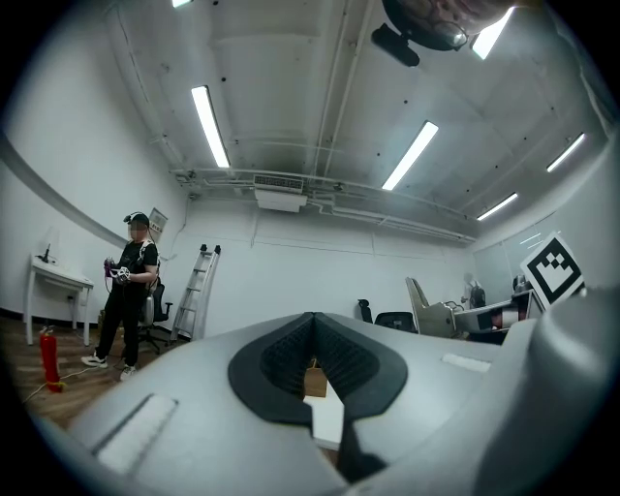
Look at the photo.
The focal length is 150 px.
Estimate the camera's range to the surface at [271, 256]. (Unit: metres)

Roughly 2.56 m from the viewpoint.

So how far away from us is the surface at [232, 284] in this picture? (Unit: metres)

It's 2.30 m away.

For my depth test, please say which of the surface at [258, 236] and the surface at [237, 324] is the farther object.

The surface at [258, 236], it's more distant.

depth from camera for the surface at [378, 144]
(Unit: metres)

About 1.82 m from the camera.

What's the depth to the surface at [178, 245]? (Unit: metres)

The depth is 2.40 m.

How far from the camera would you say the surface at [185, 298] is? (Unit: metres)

The depth is 1.89 m.

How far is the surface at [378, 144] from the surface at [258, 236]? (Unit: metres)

Roughly 2.58 m.

